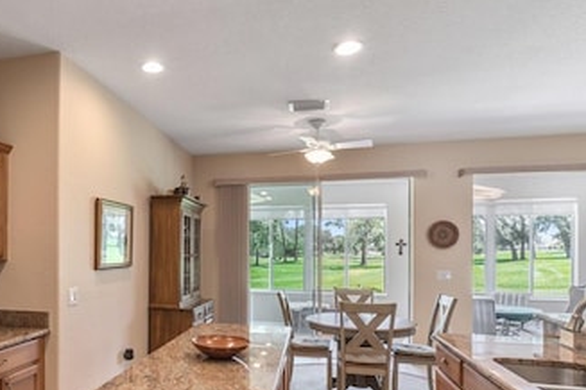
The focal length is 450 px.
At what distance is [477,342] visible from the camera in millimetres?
2915

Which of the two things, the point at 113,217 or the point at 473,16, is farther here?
the point at 113,217

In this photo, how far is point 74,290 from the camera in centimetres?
291

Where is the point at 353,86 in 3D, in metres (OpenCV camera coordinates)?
(0.41, -0.83, 3.96)

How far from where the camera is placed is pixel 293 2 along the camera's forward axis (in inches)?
102

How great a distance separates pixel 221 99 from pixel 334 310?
278 centimetres

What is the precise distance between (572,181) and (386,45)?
6.37 meters

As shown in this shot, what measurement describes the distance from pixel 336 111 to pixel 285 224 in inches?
111

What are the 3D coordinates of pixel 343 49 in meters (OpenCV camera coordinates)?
(0.27, -0.92, 3.25)

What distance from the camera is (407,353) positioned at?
4.40 meters

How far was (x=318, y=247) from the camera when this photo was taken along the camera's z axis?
241 inches

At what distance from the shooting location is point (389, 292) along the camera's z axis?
776 cm

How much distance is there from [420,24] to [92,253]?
2.63 metres

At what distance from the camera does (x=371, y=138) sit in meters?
5.70

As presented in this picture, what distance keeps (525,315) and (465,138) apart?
8.95 feet

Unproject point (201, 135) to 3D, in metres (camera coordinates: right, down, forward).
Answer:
(-1.08, -0.67, 5.16)

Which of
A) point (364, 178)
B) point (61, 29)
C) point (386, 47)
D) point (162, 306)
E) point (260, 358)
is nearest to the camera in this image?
point (260, 358)

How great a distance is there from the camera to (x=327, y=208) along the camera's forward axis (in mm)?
7902

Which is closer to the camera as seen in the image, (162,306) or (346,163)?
(162,306)

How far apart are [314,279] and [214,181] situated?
210 cm

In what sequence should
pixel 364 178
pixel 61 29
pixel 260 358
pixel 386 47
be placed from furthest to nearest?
pixel 364 178
pixel 386 47
pixel 61 29
pixel 260 358

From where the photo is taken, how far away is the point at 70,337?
2821 millimetres

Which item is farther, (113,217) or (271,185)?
(271,185)
